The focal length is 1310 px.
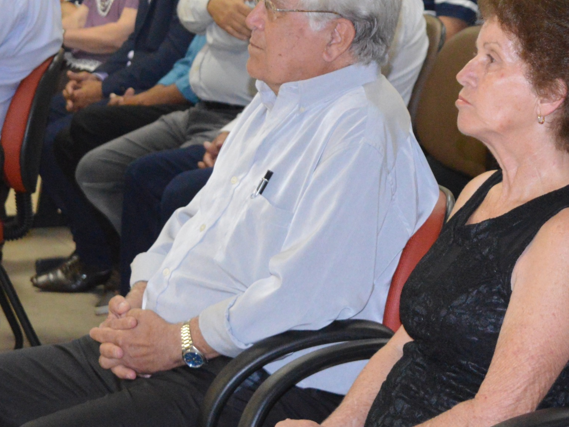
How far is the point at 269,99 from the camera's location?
2.66 metres

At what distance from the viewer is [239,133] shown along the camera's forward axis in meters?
2.71

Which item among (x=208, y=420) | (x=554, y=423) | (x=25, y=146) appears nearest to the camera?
(x=554, y=423)

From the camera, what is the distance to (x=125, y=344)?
8.09 feet

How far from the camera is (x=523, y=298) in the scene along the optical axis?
1.83 metres

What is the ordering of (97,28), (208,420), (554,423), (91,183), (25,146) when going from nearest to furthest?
(554,423), (208,420), (25,146), (91,183), (97,28)

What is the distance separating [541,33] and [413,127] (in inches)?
73.3

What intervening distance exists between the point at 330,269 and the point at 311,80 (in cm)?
40

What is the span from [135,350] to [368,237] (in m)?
0.48

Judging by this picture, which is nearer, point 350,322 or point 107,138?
point 350,322

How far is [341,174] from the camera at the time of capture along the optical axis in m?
2.34

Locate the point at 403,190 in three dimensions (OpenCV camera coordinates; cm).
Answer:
(22, -4, 242)

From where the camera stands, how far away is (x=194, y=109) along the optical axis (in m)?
4.57

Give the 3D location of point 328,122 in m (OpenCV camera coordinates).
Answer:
(0.08, -0.17, 2.43)

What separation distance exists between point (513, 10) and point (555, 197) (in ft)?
1.00

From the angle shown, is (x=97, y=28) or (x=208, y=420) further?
(x=97, y=28)

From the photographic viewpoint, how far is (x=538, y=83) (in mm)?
1952

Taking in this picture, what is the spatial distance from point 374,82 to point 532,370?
2.87 feet

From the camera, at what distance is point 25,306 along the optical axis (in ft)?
15.8

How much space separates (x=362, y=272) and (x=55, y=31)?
1916 mm

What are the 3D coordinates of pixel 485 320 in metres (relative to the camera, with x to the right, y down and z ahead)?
(0.29, 0.15, 1.90)

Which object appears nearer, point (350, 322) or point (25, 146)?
point (350, 322)

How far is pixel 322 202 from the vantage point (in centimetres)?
234
